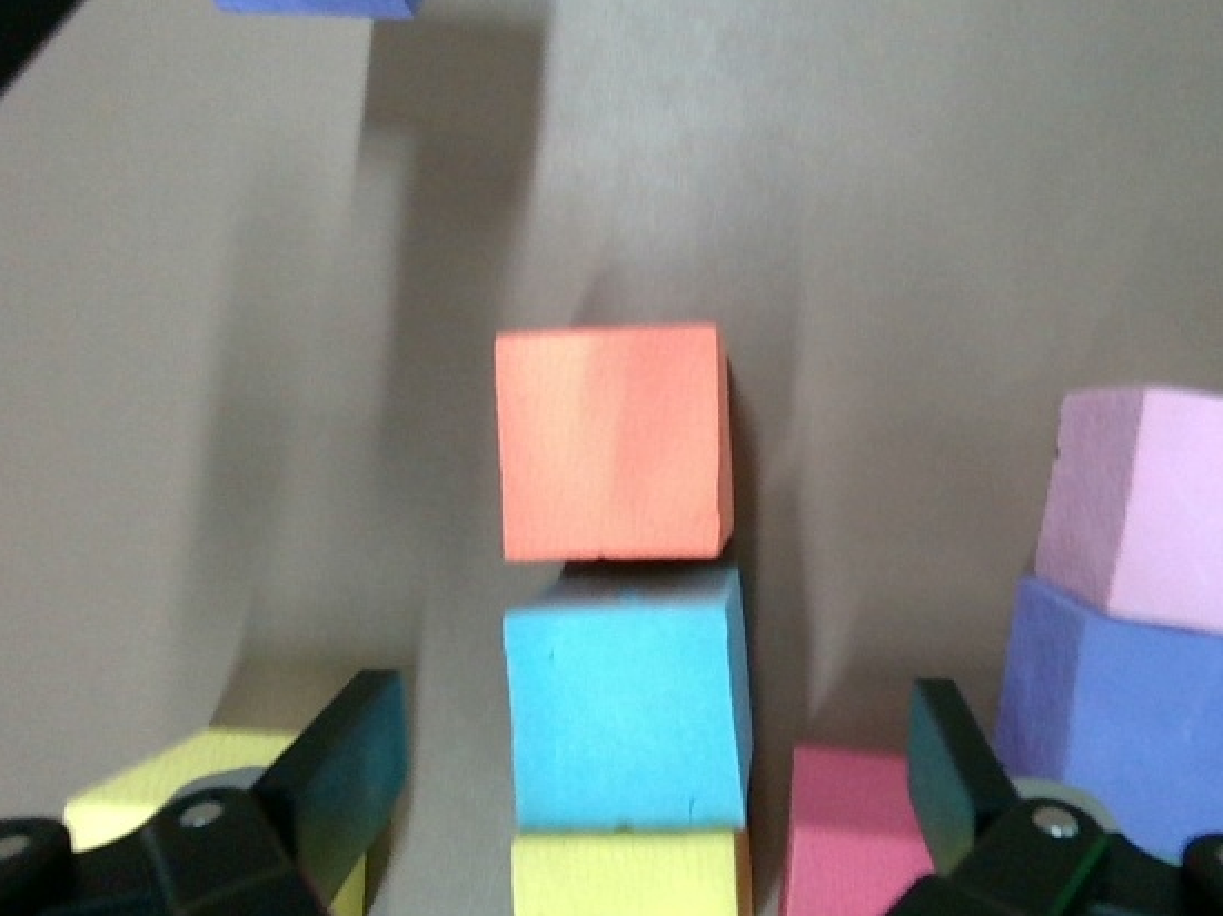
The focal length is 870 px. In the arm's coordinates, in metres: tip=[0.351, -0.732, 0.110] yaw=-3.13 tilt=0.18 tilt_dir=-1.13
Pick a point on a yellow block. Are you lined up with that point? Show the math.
Yellow block: at (585, 885)
Where the gripper would land: (694, 671)
Error right in the picture: about -0.030 m
Error up in the picture: about -0.056 m
Picture right, in the arm's axes = (cos(yaw), sin(yaw)) = (cos(-3.13), sin(-3.13)) = (-1.000, -0.012)
Picture up, in the arm's axes = (-sin(yaw), cos(yaw)) = (0.012, -1.000)
Move = error right * picture right + error up * picture up = -0.030 * (-1.000, -0.012) + (-0.056) * (0.012, -1.000) = (0.029, 0.056) m
Goal = tip + move = (0.351, -0.732) + (0.029, 0.056) = (0.380, -0.676) m
Length of the move = sqrt(0.029^2 + 0.056^2) = 0.063 m
Lined up (within 0.02 m)? 0.063 >= 0.02, so no
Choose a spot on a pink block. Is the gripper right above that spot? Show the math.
Pink block: at (1204, 512)
Where the gripper would land: (694, 671)
Error right in the picture: about 0.130 m
Error up in the picture: about 0.039 m
Picture right, in the arm's axes = (cos(yaw), sin(yaw)) = (cos(-3.13), sin(-3.13)) = (-1.000, -0.012)
Picture up, in the arm's axes = (-sin(yaw), cos(yaw)) = (0.012, -1.000)
Move = error right * picture right + error up * picture up = 0.130 * (-1.000, -0.012) + 0.039 * (0.012, -1.000) = (-0.130, -0.041) m
Goal = tip + move = (0.351, -0.732) + (-0.130, -0.041) = (0.221, -0.773) m
Length of the move = sqrt((-0.130)^2 + (-0.041)^2) = 0.136 m
Lined up (within 0.02 m)? 0.136 >= 0.02, so no
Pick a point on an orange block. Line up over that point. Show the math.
Orange block: at (614, 450)
Where the gripper would land: (694, 671)
Error right in the picture: about -0.019 m
Error up in the picture: about 0.058 m
Picture right, in the arm's axes = (cos(yaw), sin(yaw)) = (cos(-3.13), sin(-3.13)) = (-1.000, -0.012)
Picture up, in the arm's axes = (-sin(yaw), cos(yaw)) = (0.012, -1.000)
Move = error right * picture right + error up * picture up = -0.019 * (-1.000, -0.012) + 0.058 * (0.012, -1.000) = (0.020, -0.058) m
Goal = tip + move = (0.351, -0.732) + (0.020, -0.058) = (0.371, -0.790) m
Length of the move = sqrt(0.020^2 + (-0.058)^2) = 0.061 m
Lined up before the move (within 0.02 m)? 0.061 >= 0.02, so no
